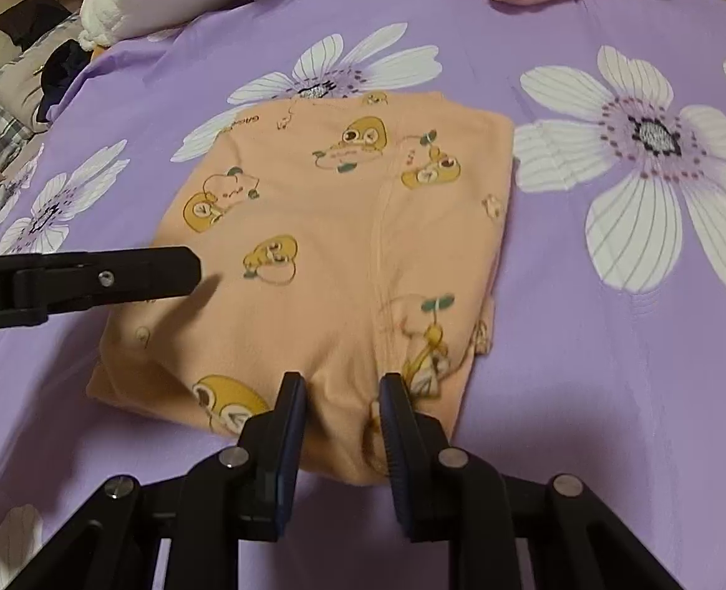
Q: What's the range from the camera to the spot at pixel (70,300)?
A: 9.0 cm.
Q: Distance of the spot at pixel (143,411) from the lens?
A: 14.7 cm.
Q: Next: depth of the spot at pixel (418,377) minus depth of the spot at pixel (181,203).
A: -9.0 cm.
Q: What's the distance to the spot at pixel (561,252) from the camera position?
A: 16.0 cm.
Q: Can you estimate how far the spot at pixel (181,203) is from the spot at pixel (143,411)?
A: 12.5 cm.
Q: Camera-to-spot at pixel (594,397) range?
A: 12.0 cm.
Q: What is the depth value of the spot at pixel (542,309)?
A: 14.6 cm.
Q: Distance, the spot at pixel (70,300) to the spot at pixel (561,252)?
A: 19.4 cm.
